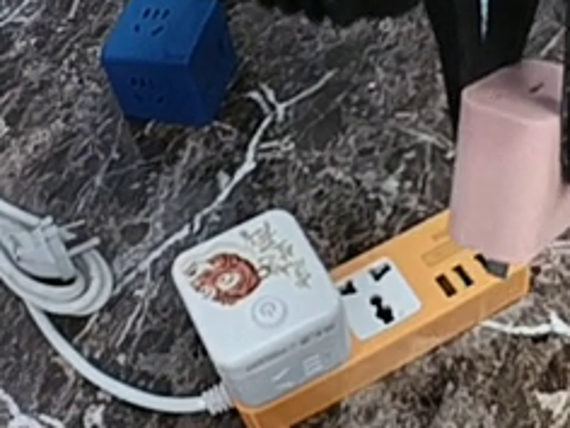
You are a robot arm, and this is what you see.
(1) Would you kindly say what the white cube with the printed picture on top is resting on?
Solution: The white cube is resting on the orange power strip.
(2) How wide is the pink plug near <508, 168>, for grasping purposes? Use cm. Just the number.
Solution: 3
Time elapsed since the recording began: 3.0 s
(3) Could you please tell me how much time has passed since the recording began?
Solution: 3.0 s have passed since the recording began.
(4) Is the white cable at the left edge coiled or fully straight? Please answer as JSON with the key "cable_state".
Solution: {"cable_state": "coiled"}
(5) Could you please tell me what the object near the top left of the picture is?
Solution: It is a blue cube with socket holes in its sides.
